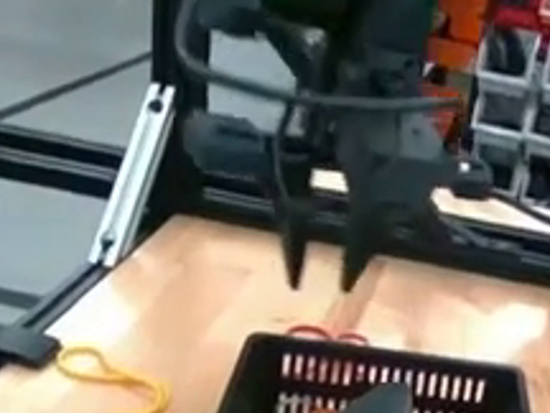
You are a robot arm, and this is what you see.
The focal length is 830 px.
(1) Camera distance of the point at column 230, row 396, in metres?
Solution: The point at column 230, row 396 sits about 0.417 m away.
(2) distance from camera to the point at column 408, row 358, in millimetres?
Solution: Its depth is about 458 mm.
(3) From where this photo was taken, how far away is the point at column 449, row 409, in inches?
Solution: I'd say 18.1 in.
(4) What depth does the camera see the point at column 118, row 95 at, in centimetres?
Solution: Depth: 352.7 cm.
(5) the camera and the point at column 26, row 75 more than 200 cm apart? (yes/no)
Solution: yes
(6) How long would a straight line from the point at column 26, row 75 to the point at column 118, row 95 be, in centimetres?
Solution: Best guess: 32.3 cm.
